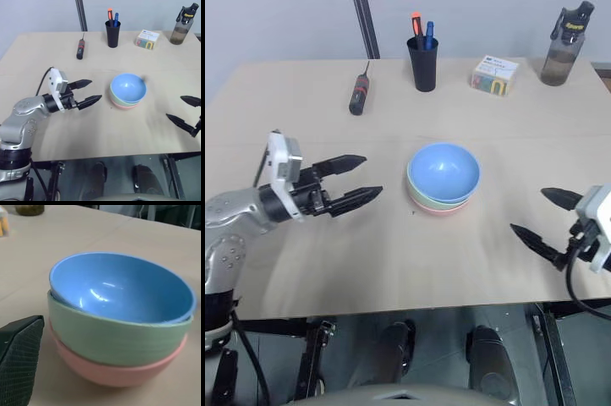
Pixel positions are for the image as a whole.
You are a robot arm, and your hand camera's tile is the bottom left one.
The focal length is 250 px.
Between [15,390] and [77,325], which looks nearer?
[15,390]

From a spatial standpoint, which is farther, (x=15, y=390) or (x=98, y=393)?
(x=98, y=393)

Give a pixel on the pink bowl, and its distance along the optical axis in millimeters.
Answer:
(108, 370), 197 millimeters

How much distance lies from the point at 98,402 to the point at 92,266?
0.146 meters

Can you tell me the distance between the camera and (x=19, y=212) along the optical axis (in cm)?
68.6

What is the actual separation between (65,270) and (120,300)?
73mm

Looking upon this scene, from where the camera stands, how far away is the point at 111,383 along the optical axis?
0.210 m

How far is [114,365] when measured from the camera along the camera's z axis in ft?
0.633

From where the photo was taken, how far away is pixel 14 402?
72mm

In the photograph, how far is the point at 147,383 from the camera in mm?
246

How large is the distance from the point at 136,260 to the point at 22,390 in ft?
0.759

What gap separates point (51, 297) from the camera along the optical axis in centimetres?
21.0

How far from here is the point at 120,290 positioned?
0.953ft

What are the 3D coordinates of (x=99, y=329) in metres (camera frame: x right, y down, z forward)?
(-0.001, 0.018, 0.180)

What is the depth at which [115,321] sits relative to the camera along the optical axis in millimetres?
173

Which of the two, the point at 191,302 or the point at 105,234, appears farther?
the point at 105,234

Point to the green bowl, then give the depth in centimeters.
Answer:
(108, 338), 18.1 centimeters

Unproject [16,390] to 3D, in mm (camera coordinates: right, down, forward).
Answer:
(-25, 26, 74)

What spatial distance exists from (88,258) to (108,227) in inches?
15.73
